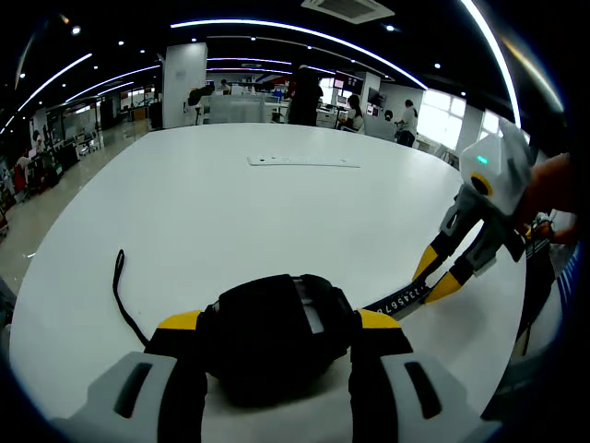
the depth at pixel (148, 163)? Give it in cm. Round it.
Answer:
About 38cm from the camera.
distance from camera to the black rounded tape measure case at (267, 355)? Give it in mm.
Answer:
68mm or so.
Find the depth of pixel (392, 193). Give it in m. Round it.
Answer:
The camera is 0.39m from pixel (392, 193).
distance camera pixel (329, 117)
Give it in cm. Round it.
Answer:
Roughly 313cm.
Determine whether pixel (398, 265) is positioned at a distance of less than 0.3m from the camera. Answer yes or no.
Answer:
yes
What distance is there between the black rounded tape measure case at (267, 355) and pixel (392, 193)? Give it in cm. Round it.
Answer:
Just about 43cm.
